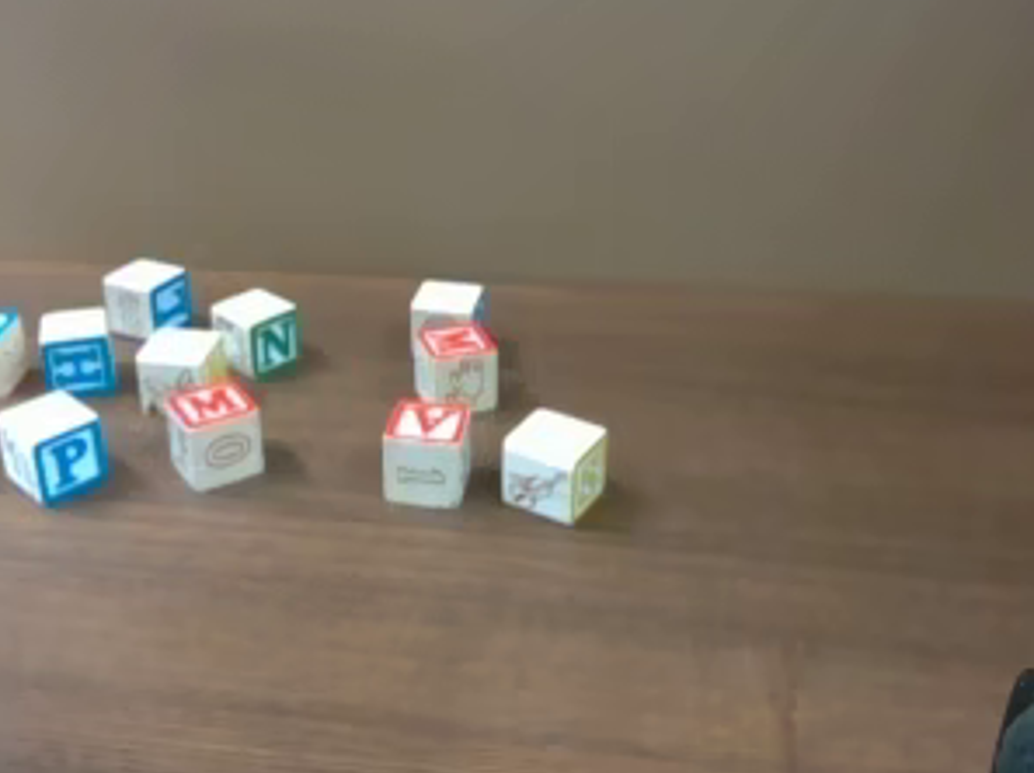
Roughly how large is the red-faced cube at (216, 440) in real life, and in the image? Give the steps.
Actual size ~ 4.0 cm
Edges: (208, 386), (223, 486)
Size in pixels = sqrt((223 - 208)**2 + (486 - 386)**2) = 101 px
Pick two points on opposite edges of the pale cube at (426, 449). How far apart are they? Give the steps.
Actual size ~ 4.1 cm
Edges: (426, 402), (426, 506)
Size in pixels = 506 - 402 = 104 px
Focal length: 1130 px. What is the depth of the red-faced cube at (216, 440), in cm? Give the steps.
Depth = focal length * actual size / size in pixels = 1130 * 4.0 / 101 = 44.8 cm
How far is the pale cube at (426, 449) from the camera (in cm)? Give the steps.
Depth = focal length * actual size / size in pixels = 1130 * 4.1 / 104 = 44.5 cm
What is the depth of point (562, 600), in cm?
39.2
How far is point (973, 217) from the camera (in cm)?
59.1
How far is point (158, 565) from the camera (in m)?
0.408
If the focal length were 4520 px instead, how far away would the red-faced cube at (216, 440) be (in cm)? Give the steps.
Depth = focal length * actual size / size in pixels = 4520 * 4.0 / 101 = 179.0 cm
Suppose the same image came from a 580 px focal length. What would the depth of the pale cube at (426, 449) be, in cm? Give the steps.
Depth = focal length * actual size / size in pixels = 580 * 4.1 / 104 = 22.9 cm
